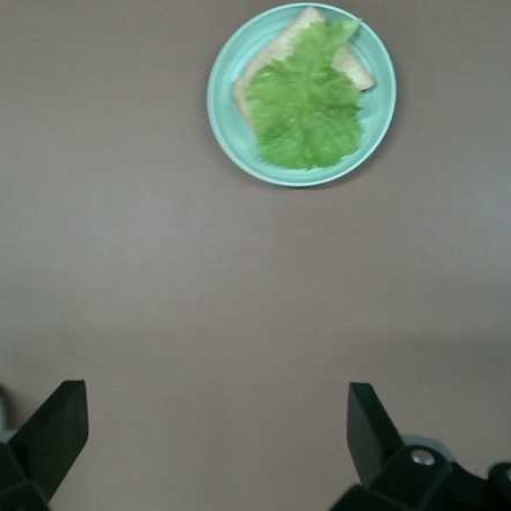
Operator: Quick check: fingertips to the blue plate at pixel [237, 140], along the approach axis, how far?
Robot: 34.3 centimetres
